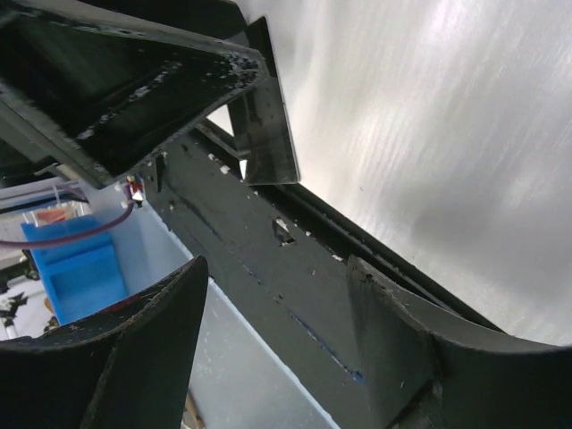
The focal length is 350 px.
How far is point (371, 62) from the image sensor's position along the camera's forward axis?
0.444 ft

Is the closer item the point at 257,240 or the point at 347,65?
the point at 347,65

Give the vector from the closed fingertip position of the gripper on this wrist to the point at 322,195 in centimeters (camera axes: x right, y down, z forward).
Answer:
(2.2, -3.2, 3.1)

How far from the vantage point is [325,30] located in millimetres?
147

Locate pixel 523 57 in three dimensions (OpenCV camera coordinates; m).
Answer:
(0.068, -0.046, 0.099)

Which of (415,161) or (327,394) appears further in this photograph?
(327,394)

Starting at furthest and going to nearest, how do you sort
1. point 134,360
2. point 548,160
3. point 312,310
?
point 312,310, point 548,160, point 134,360

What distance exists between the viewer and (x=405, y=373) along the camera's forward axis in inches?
3.17

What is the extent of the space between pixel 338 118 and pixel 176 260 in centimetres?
27.4

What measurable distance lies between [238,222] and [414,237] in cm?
13.7

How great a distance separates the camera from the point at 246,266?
0.259 metres

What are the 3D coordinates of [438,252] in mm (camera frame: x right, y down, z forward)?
(61, 14, 139)

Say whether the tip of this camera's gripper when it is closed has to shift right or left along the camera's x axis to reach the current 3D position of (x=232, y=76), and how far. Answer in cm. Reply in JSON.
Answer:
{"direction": "left", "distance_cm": 1.8}

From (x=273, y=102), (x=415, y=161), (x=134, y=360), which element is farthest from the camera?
(x=273, y=102)

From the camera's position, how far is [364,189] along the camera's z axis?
0.520 feet

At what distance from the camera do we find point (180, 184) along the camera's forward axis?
0.306 metres

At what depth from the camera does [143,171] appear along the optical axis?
0.354 meters

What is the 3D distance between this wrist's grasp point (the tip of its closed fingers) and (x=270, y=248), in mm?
80

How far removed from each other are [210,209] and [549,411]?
253 mm

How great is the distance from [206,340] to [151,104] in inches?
11.70

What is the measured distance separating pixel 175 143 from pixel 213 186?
0.061 meters

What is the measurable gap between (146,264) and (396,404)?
1.454 ft

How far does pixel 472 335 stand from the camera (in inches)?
2.81

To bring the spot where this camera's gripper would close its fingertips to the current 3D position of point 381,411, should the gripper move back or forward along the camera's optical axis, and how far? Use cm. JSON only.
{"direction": "back", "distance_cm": 5.0}

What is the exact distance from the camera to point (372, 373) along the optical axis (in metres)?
0.108

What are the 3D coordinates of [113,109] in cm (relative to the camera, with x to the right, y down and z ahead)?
(-6.6, -4.1, 13.2)

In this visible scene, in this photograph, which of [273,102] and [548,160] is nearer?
[548,160]
